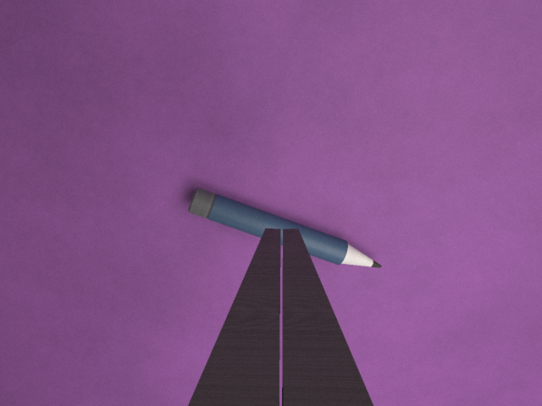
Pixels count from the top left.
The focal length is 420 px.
What's the camera depth reading for the marker seen at (263, 219)?
a. 0.133 m
b. 0.225 m
Answer: b. 0.225 m
How far away from the viewer does point (481, 120) sit?
a. 0.369 m
b. 0.209 m
Answer: b. 0.209 m
How far away does point (215, 143) sit from the point where this was shot?
a. 0.135 m
b. 0.352 m
c. 0.218 m
Answer: c. 0.218 m
How far is point (35, 187) located from point (29, 184)? Use metres.
Answer: 0.004 m
Please report the distance between the lens and point (35, 187).
a. 0.232 m
b. 0.442 m
c. 0.121 m
d. 0.843 m
Answer: a. 0.232 m
How distant is point (481, 120) from the marker seen at (263, 219)?
a. 0.236 m
b. 0.120 m
Answer: b. 0.120 m
